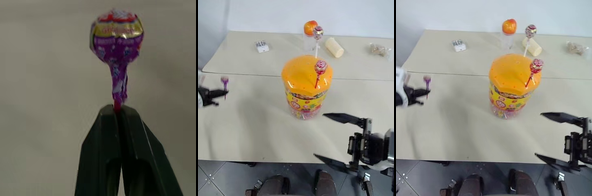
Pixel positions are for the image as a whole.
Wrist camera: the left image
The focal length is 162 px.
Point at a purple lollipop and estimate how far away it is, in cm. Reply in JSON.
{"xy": [117, 35], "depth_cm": 8.3}
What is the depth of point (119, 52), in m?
0.09
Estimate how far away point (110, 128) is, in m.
0.07
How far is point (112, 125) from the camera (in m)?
0.07
